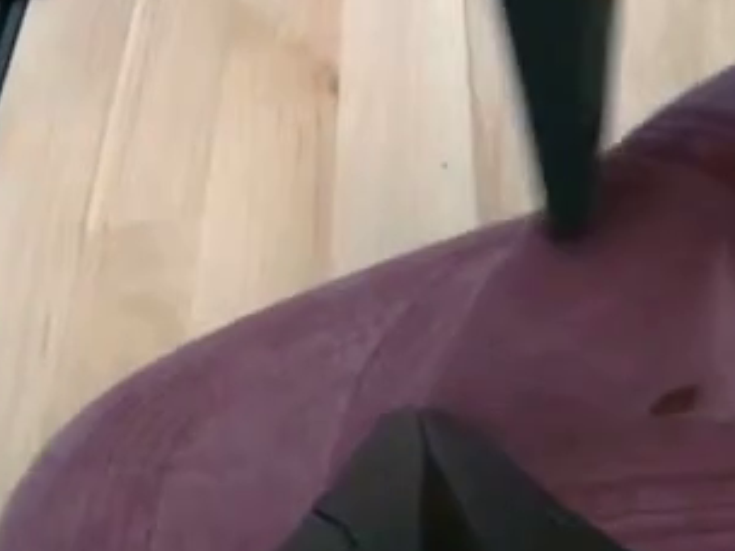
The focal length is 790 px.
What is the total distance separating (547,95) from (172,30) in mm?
251

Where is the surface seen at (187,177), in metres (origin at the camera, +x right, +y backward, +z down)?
(-0.064, -0.277, -0.034)

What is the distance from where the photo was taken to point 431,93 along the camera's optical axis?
0.876 ft

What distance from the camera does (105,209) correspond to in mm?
279

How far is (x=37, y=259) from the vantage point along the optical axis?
27.5 centimetres

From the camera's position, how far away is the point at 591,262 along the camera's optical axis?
0.124 metres

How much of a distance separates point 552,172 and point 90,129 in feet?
0.778

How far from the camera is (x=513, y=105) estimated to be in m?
0.256

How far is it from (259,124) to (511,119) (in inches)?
3.48

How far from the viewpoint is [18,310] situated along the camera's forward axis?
0.871ft

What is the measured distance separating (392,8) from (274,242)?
0.342 ft

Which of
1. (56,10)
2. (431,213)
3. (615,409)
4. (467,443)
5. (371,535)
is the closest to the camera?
(371,535)

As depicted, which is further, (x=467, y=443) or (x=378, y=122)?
(x=378, y=122)

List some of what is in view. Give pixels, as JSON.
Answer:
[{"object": "maroon cloth", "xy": [545, 428]}]

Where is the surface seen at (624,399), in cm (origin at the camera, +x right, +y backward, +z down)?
(4.0, -12.1, 1.9)

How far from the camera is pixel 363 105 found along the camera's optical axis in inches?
10.74

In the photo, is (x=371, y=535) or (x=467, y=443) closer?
(x=371, y=535)

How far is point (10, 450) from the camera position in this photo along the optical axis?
0.237 m
